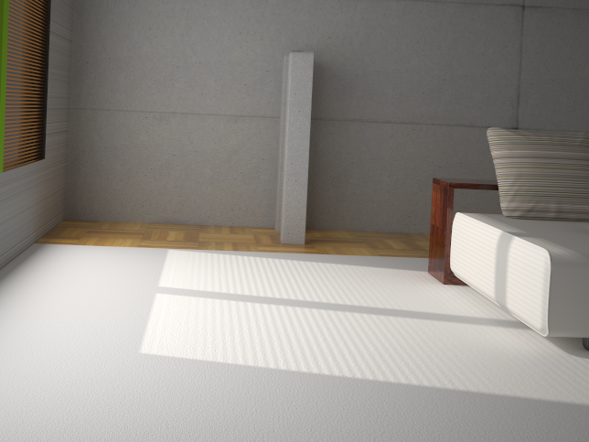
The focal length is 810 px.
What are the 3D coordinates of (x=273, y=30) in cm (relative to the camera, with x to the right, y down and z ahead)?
(-21, -186, 779)

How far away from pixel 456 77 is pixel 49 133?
3975mm

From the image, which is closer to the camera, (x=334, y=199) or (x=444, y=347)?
(x=444, y=347)

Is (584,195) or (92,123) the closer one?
(584,195)

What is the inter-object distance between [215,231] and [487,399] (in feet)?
14.4

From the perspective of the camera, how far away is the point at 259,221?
8039 millimetres

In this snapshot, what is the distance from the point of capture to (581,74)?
8.18m

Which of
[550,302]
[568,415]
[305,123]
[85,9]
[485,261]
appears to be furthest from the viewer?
[85,9]

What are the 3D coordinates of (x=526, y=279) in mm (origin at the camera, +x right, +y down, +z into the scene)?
(1224, 302, 4426)

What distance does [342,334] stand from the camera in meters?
4.38

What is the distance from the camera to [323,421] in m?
3.17

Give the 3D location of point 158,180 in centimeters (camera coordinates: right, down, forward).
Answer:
(-133, -39, 788)

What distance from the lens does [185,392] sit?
3379 millimetres

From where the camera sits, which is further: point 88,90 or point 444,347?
point 88,90

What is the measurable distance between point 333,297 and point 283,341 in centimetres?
108

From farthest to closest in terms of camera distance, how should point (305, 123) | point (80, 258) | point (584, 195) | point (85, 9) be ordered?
point (85, 9), point (305, 123), point (80, 258), point (584, 195)

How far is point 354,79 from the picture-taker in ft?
26.1

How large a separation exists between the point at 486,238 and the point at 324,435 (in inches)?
93.3

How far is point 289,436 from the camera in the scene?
301 cm

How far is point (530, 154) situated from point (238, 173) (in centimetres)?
320

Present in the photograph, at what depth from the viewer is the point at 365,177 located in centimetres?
809

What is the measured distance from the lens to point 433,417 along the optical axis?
329 centimetres

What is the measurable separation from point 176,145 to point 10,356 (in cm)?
439
